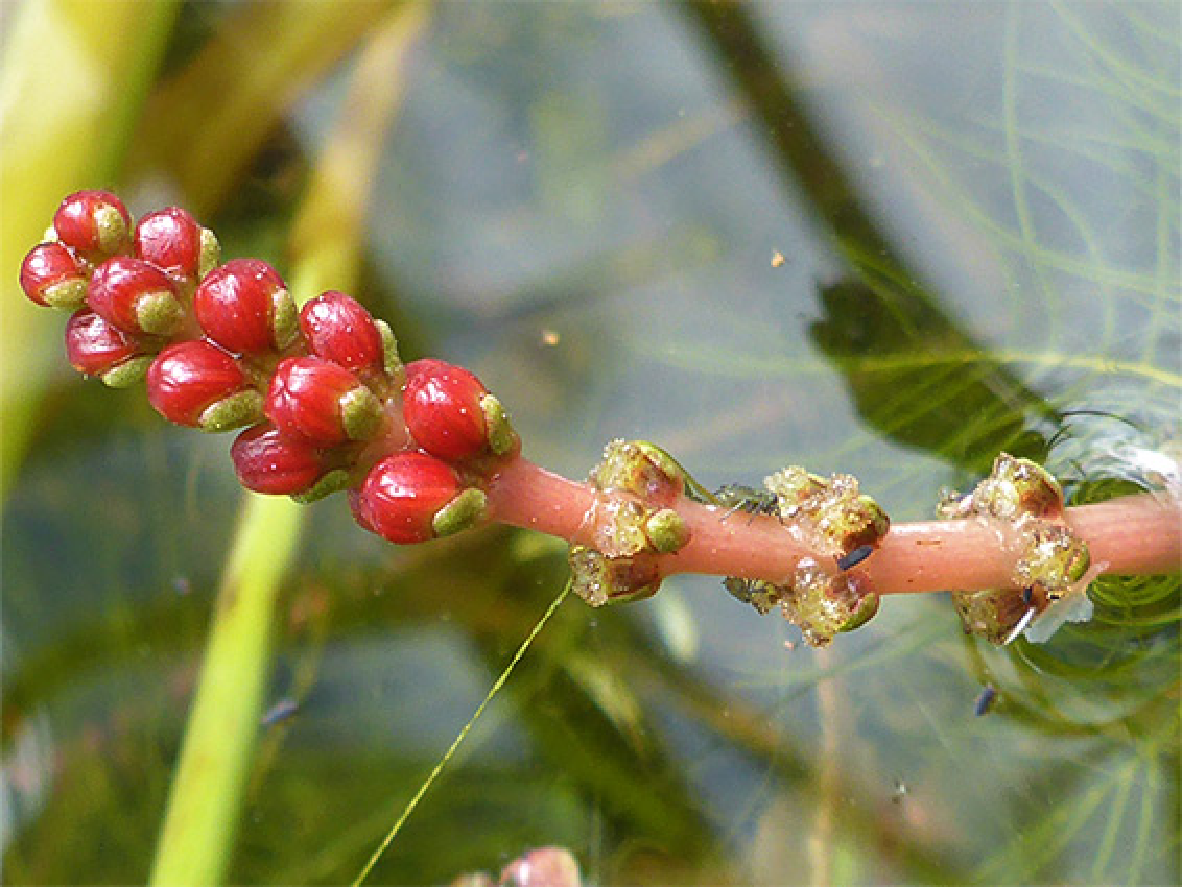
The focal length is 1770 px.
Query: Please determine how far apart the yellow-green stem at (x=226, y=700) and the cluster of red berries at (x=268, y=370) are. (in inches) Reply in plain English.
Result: The straight-line distance between the yellow-green stem at (x=226, y=700) and the cluster of red berries at (x=268, y=370) is 0.8 inches.
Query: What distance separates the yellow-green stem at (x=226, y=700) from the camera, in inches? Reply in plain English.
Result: The distance between the lens and the yellow-green stem at (x=226, y=700) is 2.1 inches.
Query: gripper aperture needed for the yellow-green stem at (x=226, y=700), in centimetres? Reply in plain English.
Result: From the image, the width of the yellow-green stem at (x=226, y=700) is estimated at 0.2 centimetres.
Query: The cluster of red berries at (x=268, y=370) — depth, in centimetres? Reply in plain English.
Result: Relative to the camera, the cluster of red berries at (x=268, y=370) sits at a depth of 3.4 centimetres.
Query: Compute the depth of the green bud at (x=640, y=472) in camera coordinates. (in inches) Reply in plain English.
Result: The green bud at (x=640, y=472) lies at roughly 1.4 inches from the camera.
